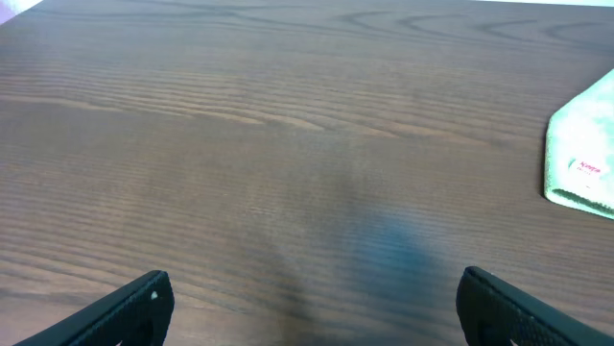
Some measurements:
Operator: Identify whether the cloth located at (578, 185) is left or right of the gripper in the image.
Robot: right
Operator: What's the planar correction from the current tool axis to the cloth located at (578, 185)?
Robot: right: 23.0cm, down: 5.3cm
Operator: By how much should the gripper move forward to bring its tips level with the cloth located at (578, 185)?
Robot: about 16.0cm
